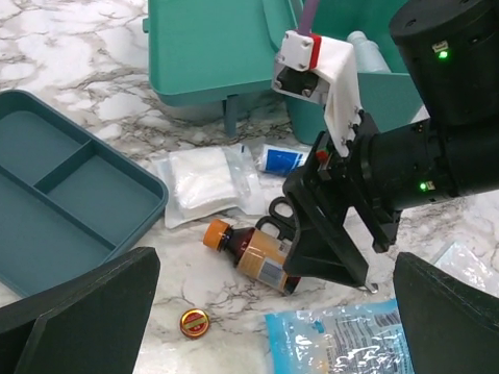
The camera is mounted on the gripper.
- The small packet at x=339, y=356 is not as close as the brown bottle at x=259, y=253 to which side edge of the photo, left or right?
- Left.
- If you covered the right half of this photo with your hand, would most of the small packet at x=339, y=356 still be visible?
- No.
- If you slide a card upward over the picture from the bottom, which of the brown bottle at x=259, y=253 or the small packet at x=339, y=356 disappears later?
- The brown bottle.
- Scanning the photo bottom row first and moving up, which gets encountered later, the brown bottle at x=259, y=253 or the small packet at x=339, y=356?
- The brown bottle.
